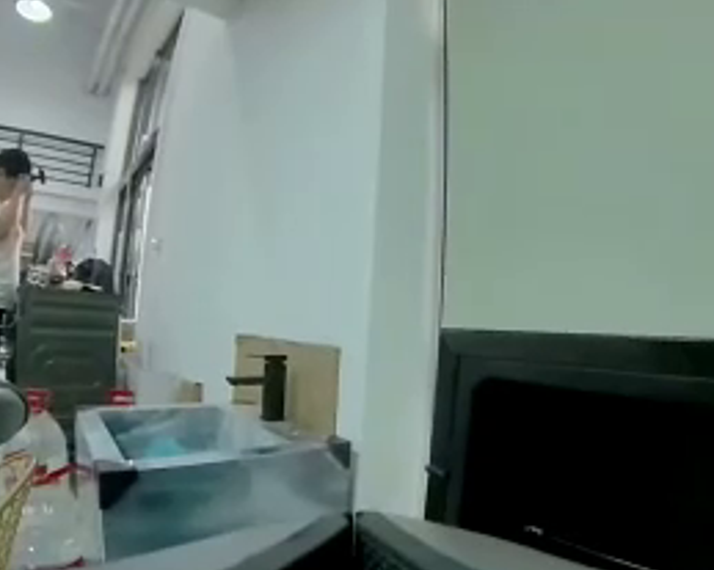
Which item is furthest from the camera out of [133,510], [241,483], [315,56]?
[315,56]

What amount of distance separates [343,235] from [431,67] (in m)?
0.671

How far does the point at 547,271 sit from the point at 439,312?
0.334 meters

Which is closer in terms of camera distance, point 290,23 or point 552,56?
point 552,56

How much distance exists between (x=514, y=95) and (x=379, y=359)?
2.682 ft

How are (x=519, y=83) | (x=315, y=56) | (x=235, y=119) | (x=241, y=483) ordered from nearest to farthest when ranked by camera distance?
(x=241, y=483) → (x=519, y=83) → (x=315, y=56) → (x=235, y=119)

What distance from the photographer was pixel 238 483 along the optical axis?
0.834 metres

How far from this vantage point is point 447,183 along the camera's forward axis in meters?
1.204

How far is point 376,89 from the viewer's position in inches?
47.18

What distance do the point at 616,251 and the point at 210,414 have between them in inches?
44.79

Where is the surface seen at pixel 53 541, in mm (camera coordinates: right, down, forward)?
(-904, 750, 944)

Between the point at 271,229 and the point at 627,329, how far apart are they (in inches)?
46.63

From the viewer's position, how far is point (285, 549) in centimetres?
8.1

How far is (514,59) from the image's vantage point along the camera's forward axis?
3.500 ft

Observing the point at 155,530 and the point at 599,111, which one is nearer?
the point at 155,530

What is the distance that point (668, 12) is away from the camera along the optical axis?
73.9 cm

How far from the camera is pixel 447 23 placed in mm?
1277

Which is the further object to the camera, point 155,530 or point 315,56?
point 315,56

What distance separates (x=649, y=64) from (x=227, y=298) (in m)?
1.611

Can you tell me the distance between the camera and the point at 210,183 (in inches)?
79.29

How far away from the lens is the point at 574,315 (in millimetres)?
865

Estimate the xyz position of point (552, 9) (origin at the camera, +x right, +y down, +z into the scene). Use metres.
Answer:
(0.534, -0.764, 0.980)

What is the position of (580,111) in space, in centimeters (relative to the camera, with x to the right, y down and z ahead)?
(53.7, -42.5, 90.7)
